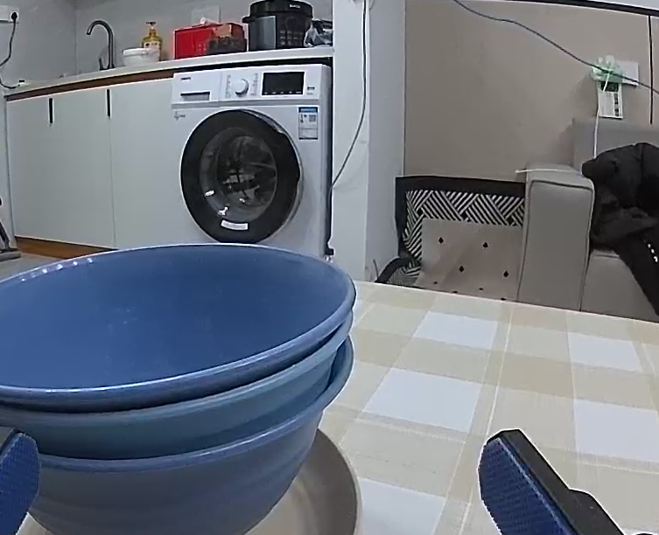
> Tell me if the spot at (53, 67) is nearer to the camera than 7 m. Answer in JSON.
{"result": true}
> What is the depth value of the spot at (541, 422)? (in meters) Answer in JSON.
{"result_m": 0.367}
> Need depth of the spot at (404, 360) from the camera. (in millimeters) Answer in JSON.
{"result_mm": 470}
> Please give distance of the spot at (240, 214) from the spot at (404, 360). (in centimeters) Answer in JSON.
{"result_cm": 166.4}
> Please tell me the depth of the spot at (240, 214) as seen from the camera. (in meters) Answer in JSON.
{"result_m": 2.056}
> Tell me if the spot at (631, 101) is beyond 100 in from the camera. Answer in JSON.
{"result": false}
